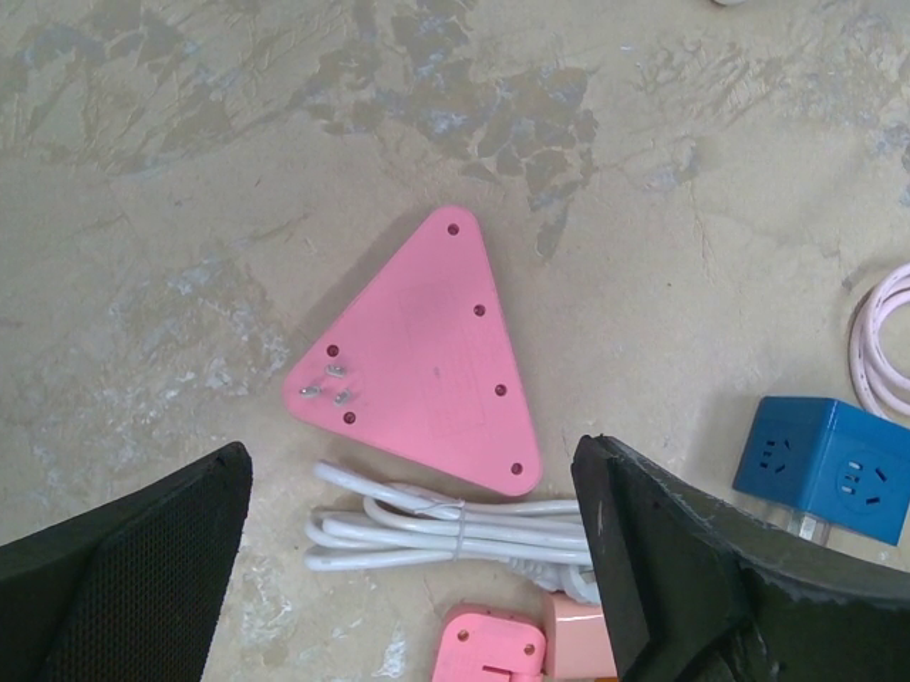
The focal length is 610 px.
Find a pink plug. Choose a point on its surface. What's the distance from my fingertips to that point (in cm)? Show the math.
Where the fingertips would meet: at (422, 446), depth ≈ 14.8 cm
Pink plug: at (494, 642), depth ≈ 31.5 cm
Forward = object depth − fingertip depth = 31.5 − 14.8 = 16.7 cm
Right of the fingertips ≈ 2.8 cm
Down from the fingertips ≈ 13.0 cm
Total distance = √(forward² + right² + down²) = √(16.7² + 2.8² + 13.0²) = 21.3 cm
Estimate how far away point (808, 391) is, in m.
0.364
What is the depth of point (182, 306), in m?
0.324
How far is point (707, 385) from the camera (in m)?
0.357
